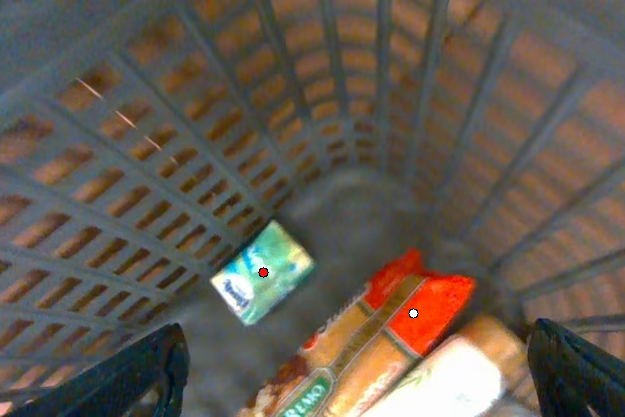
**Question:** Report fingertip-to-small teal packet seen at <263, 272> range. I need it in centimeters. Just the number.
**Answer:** 24.7

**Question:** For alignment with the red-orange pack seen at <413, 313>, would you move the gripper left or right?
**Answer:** right

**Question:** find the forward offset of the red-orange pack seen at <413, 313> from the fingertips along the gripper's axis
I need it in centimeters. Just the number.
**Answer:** 13.3

